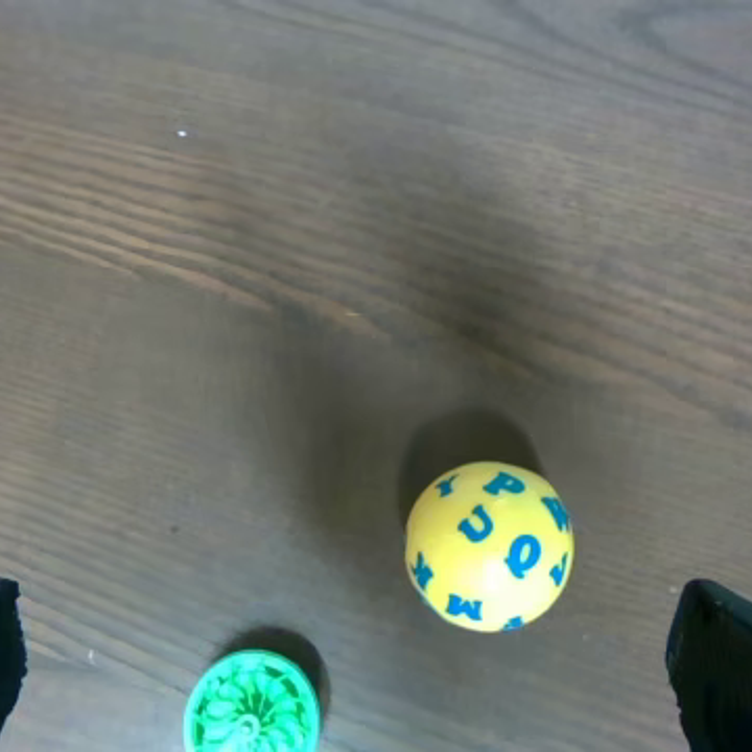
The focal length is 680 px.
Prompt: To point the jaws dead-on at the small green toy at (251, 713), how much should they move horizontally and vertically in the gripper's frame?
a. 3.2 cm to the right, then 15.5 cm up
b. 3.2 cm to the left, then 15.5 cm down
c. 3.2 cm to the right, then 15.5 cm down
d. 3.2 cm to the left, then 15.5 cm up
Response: b.

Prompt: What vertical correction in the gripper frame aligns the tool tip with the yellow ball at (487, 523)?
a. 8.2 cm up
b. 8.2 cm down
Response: b.

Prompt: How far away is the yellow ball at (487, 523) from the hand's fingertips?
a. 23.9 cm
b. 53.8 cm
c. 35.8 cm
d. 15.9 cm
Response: d.

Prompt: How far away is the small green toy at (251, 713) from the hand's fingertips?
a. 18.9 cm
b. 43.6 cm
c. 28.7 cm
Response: a.

